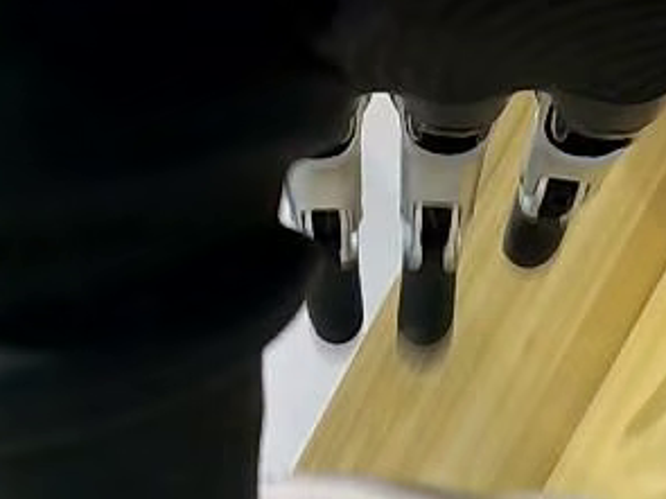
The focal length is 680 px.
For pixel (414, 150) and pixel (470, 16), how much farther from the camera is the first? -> ~53 mm.
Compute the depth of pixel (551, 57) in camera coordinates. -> ~82 mm.
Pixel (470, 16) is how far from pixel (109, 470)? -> ~55 mm.
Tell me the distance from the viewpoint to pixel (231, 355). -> ~53 mm.
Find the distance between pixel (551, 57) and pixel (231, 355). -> ~54 mm.
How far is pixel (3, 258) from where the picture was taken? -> ~47 mm.
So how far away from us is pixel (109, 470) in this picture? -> ~52 mm.
